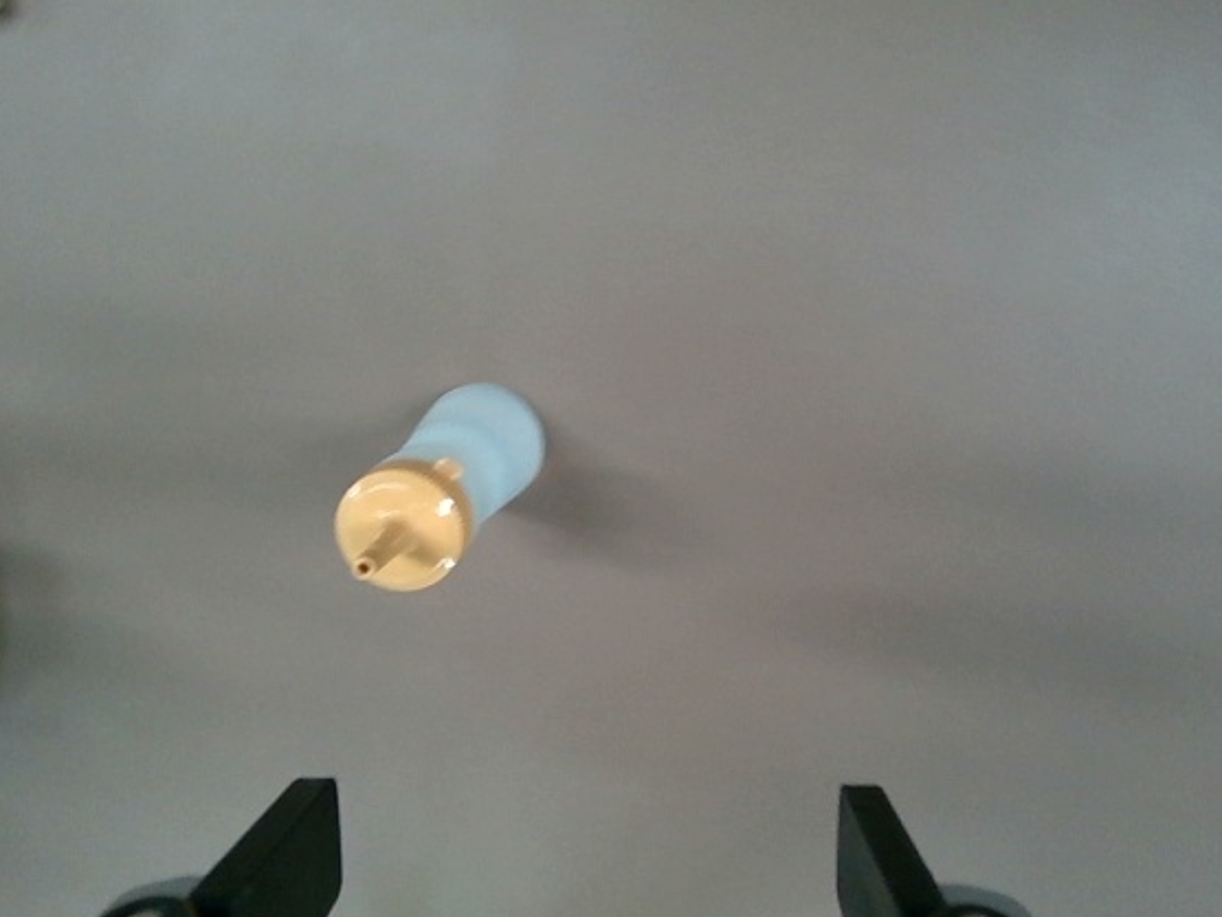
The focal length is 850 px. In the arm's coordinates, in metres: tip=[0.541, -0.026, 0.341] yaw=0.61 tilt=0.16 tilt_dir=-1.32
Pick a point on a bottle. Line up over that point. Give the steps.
Bottle: at (442, 491)
Going straight down, the gripper lands at: (660, 438)
Error right in the image ≈ -0.083 m
Error up in the image ≈ 0.010 m (measured parallel to the ground, though from here the point appears below the landing spot)
Image right, in the arm's axes = (cos(yaw), sin(yaw)) = (cos(0.61), sin(0.61)) = (0.820, 0.573)
Image up, in the arm's axes = (-sin(yaw), cos(yaw)) = (-0.573, 0.820)
Move = error right × image right + error up × image up = -0.083 × (0.820, 0.573) + 0.010 × (-0.573, 0.820) = (-0.074, -0.039) m
New position = tip + move = (0.541, -0.026) + (-0.074, -0.039) = (0.467, -0.065) m
Distance to move = √((-0.074)² + (-0.039)²) = 0.084 m
Already lined up (within 0.02 m)? 0.084 ≥ 0.02, so no
